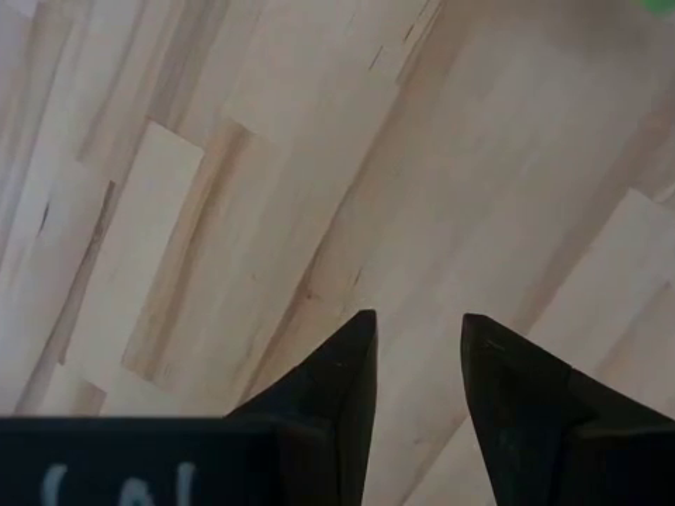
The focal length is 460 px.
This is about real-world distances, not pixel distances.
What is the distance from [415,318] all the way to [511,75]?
152 millimetres

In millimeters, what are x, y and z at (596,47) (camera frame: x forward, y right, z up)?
(225, 136, 108)

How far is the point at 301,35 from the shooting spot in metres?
0.26

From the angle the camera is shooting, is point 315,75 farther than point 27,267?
No

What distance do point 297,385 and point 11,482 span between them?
3.7cm

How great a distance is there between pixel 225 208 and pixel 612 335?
0.825ft

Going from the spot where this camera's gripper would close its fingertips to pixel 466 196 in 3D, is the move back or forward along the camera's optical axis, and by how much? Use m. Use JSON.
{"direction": "forward", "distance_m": 0.152}

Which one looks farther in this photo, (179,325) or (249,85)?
(179,325)

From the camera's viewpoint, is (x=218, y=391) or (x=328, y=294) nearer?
(x=328, y=294)

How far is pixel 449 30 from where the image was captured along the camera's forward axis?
24.3 cm

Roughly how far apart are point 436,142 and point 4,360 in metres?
0.37

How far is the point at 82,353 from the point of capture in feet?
1.17

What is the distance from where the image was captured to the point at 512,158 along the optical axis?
24.9 centimetres

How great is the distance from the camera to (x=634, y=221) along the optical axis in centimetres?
23.8

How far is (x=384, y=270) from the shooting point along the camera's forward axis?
0.927 ft

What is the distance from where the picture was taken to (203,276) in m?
0.32

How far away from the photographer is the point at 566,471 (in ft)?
0.19

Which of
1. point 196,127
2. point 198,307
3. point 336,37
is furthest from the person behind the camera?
point 198,307

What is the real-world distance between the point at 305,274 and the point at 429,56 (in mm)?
150

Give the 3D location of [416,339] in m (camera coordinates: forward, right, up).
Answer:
(0.288, 0.051, -0.055)

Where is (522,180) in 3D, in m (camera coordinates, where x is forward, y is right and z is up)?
(0.250, 0.105, 0.041)

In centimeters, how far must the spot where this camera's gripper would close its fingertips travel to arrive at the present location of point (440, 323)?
18.1

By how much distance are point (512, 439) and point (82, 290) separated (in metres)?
0.34

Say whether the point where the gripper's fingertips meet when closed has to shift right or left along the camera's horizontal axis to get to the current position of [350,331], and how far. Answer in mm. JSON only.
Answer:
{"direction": "left", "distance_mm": 19}

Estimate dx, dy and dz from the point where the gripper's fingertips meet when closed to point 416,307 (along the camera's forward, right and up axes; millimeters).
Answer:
(175, 29, -14)

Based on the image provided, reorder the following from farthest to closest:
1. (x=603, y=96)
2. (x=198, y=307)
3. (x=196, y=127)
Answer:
(x=198, y=307) → (x=196, y=127) → (x=603, y=96)

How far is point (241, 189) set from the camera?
0.967 feet
